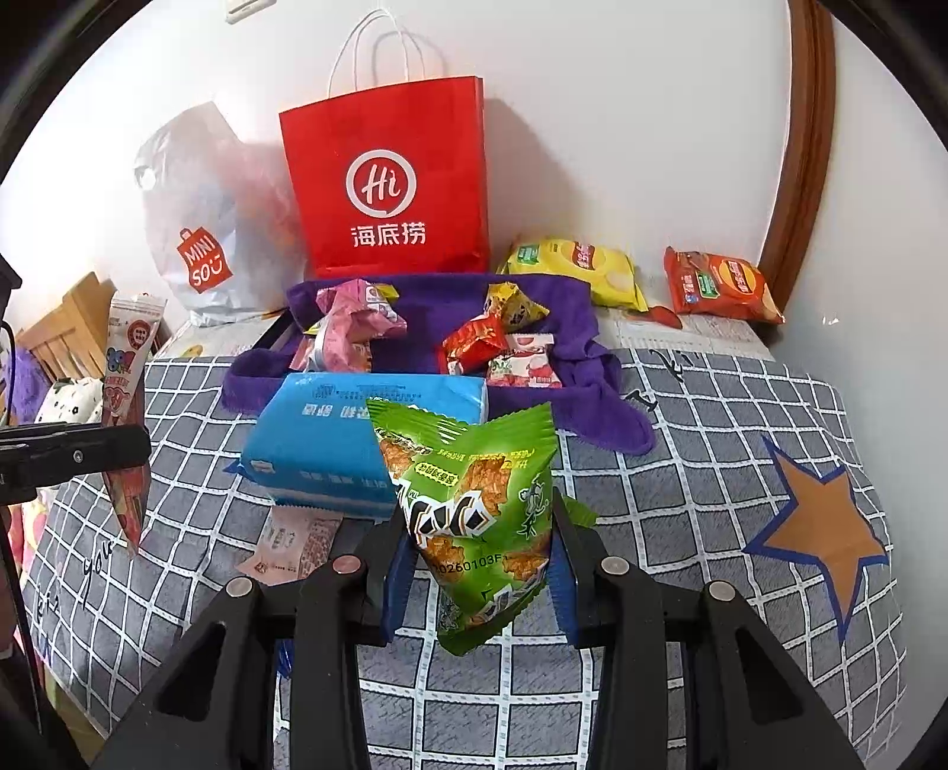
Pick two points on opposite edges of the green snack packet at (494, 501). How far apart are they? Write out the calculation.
True size ~ 4.0 cm
Edge pixels: (408, 529), (551, 484)
Size in pixels = sqrt((551 - 408)**2 + (529 - 484)**2) = 150 px
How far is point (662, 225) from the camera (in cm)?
44.6
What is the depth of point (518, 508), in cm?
8.8
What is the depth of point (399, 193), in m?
0.351
